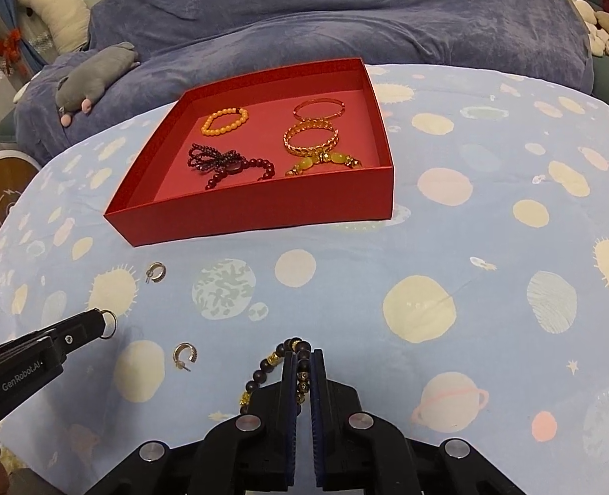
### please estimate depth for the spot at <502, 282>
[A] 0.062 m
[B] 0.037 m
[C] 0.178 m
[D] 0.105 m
[C]

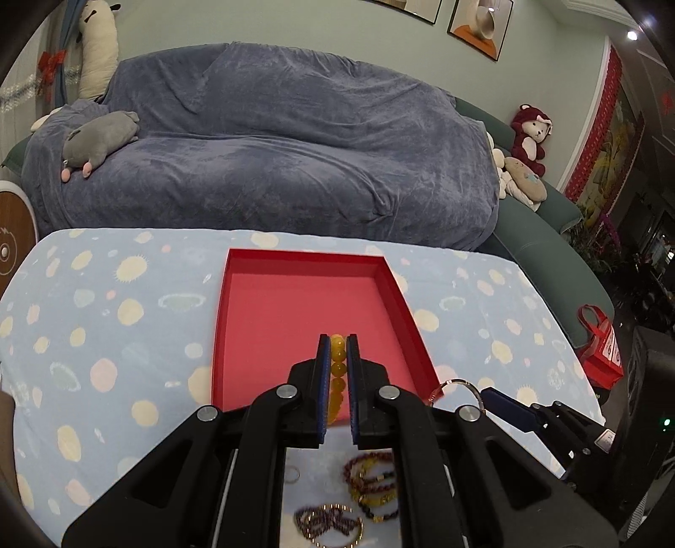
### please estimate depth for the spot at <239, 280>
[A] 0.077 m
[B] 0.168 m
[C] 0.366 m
[C]

